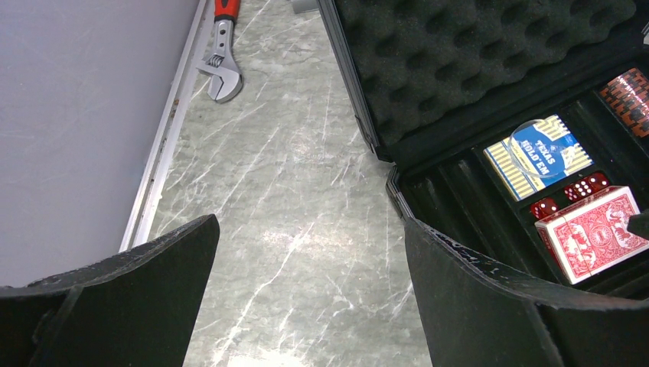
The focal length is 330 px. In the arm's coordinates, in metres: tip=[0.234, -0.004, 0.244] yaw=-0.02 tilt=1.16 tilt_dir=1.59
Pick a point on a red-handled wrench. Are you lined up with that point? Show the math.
Red-handled wrench: at (220, 68)
Spot straight below the gripper: (334, 257)
Offset right in the image: about -0.156 m
Offset up in the image: about 0.248 m
Image right, in the arm's axes = (cos(yaw), sin(yaw)) = (cos(-0.02), sin(-0.02)) = (1.000, -0.020)
Image up, in the arm's axes = (-sin(yaw), cos(yaw)) = (0.020, 1.000)
Move = offset right * image right + offset up * image up = -0.156 * (1.000, -0.020) + 0.248 * (0.020, 1.000) = (-0.151, 0.251) m
Goal = tip + move = (0.234, -0.004) + (-0.151, 0.251) = (0.083, 0.247) m
Length of the move = sqrt((-0.151)^2 + 0.251^2) = 0.293 m
Lined up (within 0.02 m)? 0.293 >= 0.02, so no
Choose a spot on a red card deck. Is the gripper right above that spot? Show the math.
Red card deck: at (588, 241)
Spot straight below the gripper: (334, 257)
Offset right in the image: about 0.252 m
Offset up in the image: about 0.013 m
Image right, in the arm's axes = (cos(yaw), sin(yaw)) = (cos(-0.02), sin(-0.02)) = (1.000, -0.020)
Image up, in the arm's axes = (-sin(yaw), cos(yaw)) = (0.020, 1.000)
Move = offset right * image right + offset up * image up = 0.252 * (1.000, -0.020) + 0.013 * (0.020, 1.000) = (0.252, 0.008) m
Goal = tip + move = (0.234, -0.004) + (0.252, 0.008) = (0.486, 0.004) m
Length of the move = sqrt(0.252^2 + 0.008^2) = 0.252 m
Lined up (within 0.02 m)? 0.252 >= 0.02, so no
